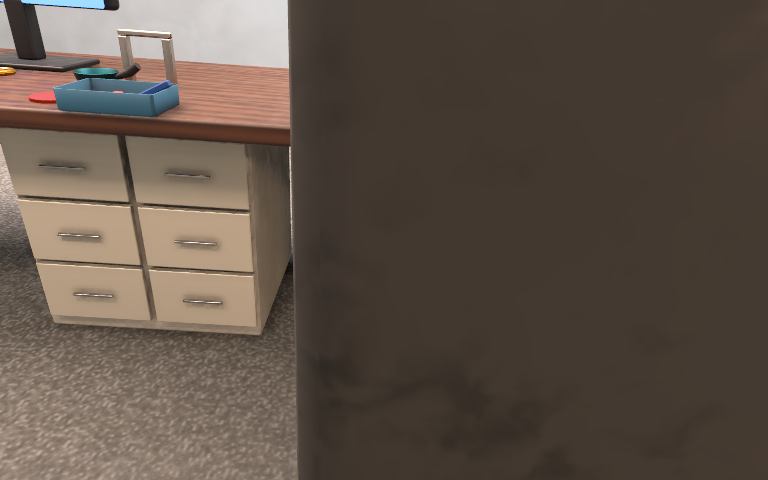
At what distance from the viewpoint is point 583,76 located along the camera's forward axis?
19.4 centimetres

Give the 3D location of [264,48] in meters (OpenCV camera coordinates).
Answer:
(-0.888, -1.423, 3.596)

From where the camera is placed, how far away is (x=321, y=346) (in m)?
0.263

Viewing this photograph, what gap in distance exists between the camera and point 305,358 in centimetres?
27.8

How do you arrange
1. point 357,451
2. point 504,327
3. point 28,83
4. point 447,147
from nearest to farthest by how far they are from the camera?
point 447,147
point 504,327
point 357,451
point 28,83

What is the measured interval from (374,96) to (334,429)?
7.68 inches

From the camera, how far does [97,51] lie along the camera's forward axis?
11.865 ft

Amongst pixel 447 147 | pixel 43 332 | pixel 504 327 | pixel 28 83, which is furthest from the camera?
pixel 43 332

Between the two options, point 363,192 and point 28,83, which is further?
point 28,83

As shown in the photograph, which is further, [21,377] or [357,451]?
[21,377]

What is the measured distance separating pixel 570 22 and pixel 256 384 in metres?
1.374

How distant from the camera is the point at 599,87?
0.196 m

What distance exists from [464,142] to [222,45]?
3.864m

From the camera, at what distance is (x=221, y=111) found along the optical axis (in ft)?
3.877

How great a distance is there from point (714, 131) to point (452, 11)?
0.399ft

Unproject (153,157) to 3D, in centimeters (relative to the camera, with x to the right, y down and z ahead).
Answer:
(-61.4, -22.0, 128.9)

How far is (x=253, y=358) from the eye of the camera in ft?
4.872

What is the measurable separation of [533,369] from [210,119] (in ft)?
3.376

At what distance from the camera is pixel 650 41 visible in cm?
18.8

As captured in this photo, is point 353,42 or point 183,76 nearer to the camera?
point 353,42

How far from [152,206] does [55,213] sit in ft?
0.900

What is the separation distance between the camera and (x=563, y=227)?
224 mm

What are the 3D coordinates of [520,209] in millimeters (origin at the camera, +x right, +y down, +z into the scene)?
(62, -14, 220)
